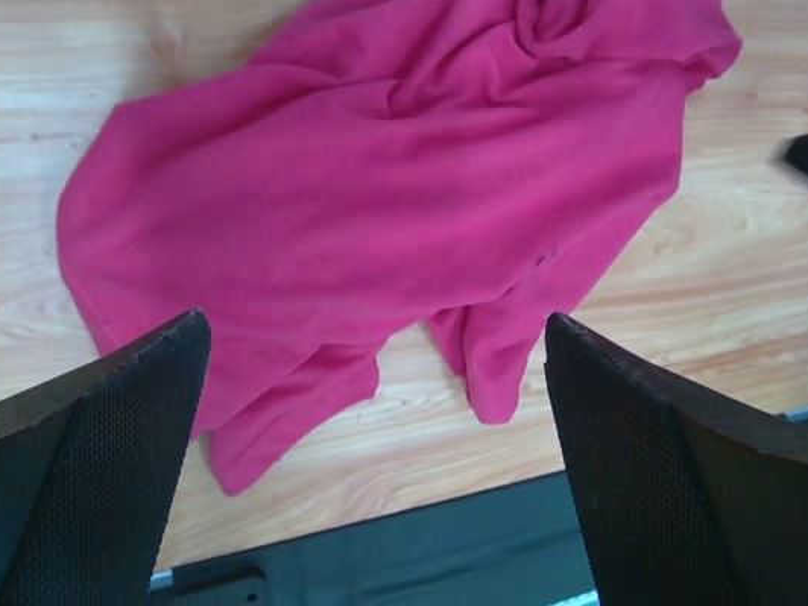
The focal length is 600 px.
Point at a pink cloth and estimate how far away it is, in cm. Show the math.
Location: (445, 154)
Edge pixels: (74, 298), (680, 138)
Size in pixels = sqrt((680 - 74)^2 + (298 - 138)^2) = 627 px
Actual size: about 32.0 cm
Distance from the camera = focal length * actual size / size in pixels = 600 * 32.0 / 627 = 30.6 cm
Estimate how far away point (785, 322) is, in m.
0.463
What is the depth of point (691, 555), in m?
0.078
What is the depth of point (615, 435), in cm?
10.3
